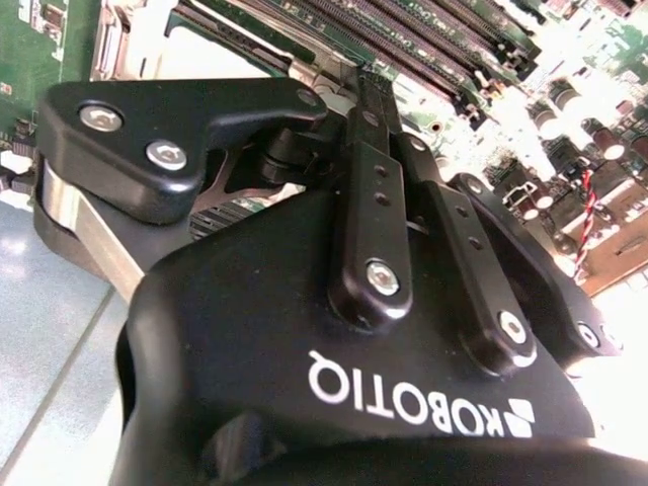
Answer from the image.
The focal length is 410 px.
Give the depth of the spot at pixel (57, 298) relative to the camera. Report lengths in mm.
167 mm
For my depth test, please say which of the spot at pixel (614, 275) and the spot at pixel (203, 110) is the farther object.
the spot at pixel (614, 275)
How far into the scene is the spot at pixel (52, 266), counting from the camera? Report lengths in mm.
174 mm
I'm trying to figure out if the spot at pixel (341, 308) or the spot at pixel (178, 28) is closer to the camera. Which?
the spot at pixel (341, 308)
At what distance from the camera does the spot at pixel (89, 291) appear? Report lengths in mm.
176 mm
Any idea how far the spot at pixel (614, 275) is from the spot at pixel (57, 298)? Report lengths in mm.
224 mm
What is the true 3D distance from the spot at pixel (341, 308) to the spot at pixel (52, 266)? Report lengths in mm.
165 mm
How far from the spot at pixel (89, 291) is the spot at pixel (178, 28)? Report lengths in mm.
116 mm
